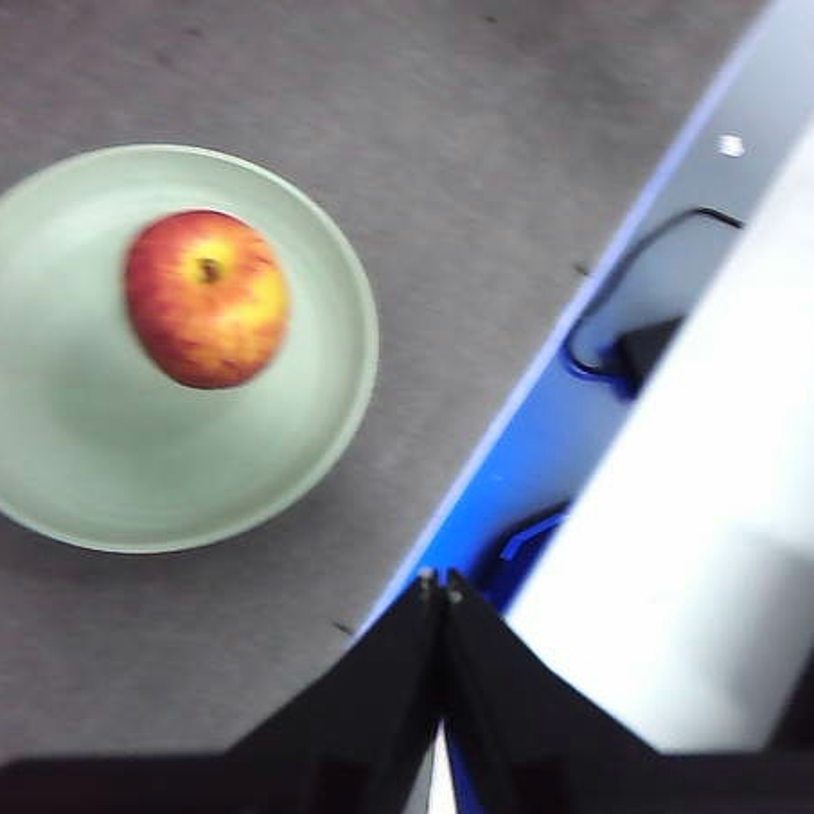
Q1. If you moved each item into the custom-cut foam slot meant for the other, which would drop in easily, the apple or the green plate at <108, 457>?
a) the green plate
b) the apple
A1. b

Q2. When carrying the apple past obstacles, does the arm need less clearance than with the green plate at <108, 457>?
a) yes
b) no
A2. a

